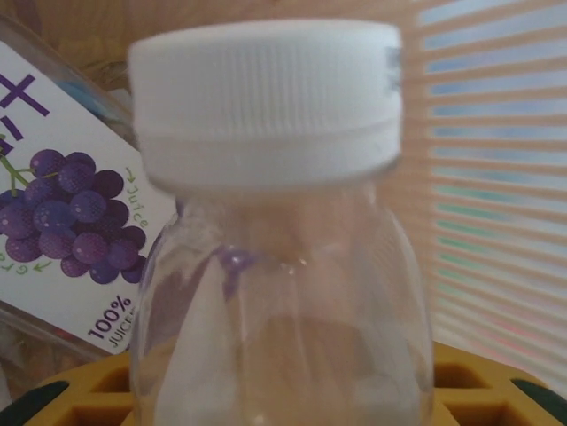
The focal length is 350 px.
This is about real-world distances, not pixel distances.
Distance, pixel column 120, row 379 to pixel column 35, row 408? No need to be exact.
17 millimetres
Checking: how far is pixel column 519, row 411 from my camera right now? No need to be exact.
55 millimetres
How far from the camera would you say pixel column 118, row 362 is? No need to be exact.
72 millimetres
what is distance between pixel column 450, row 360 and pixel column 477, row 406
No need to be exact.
13 millimetres
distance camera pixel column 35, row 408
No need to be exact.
57 millimetres
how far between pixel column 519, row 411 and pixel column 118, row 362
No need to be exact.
74 millimetres
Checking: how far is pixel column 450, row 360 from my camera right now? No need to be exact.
71 millimetres
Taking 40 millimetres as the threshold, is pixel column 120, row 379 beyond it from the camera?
Yes
